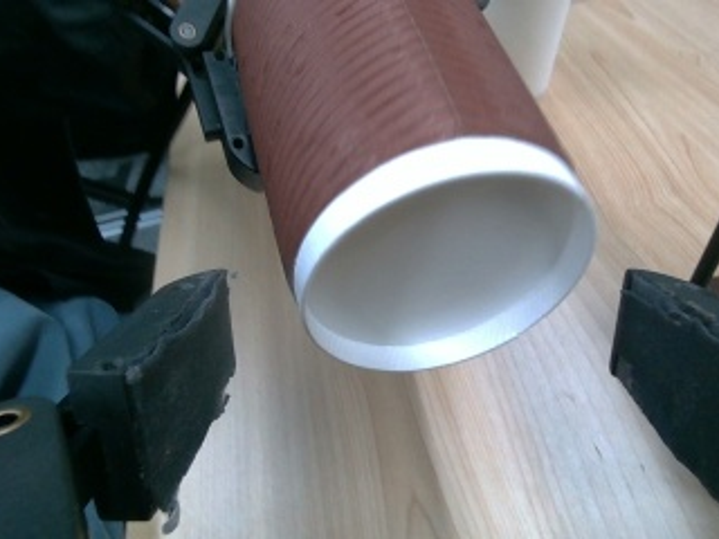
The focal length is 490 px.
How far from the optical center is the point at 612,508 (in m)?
0.186

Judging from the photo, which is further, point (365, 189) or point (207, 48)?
point (207, 48)

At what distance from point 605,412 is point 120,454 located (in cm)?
20.4

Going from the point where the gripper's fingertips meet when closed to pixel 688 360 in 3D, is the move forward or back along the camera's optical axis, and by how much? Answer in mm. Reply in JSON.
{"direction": "back", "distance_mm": 40}

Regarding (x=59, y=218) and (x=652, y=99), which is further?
(x=59, y=218)

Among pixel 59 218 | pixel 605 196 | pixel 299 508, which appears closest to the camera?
pixel 299 508

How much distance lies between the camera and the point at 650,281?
8.3cm

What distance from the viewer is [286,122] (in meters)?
0.107

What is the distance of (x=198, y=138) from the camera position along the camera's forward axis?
402 millimetres

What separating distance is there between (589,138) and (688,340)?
0.284 meters

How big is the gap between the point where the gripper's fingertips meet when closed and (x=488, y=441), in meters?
0.128

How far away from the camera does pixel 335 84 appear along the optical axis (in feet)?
0.326

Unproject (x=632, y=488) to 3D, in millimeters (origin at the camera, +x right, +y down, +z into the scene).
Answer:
(109, 88, 189)

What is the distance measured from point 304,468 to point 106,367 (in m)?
0.173

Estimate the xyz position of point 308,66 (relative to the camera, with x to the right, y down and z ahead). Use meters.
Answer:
(-0.011, -0.044, 0.105)

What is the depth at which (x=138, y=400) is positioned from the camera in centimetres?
6.4

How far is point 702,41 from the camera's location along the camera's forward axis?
0.362 meters

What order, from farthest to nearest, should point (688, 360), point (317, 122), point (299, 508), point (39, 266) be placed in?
1. point (39, 266)
2. point (299, 508)
3. point (317, 122)
4. point (688, 360)

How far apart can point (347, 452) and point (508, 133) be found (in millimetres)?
174

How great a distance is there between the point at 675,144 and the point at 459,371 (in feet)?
0.692

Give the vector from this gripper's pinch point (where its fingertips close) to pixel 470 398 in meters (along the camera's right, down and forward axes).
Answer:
(0.038, 0.054, 0.113)

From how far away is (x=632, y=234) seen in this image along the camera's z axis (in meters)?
0.264

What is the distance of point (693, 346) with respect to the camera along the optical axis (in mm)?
71

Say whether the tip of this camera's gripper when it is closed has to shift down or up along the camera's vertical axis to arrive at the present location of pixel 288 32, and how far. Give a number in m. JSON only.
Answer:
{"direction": "up", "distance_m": 0.060}

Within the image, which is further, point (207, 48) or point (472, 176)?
point (207, 48)

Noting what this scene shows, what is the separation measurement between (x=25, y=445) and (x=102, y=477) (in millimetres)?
12

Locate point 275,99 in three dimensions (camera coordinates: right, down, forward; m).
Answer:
(-0.019, -0.038, 0.112)
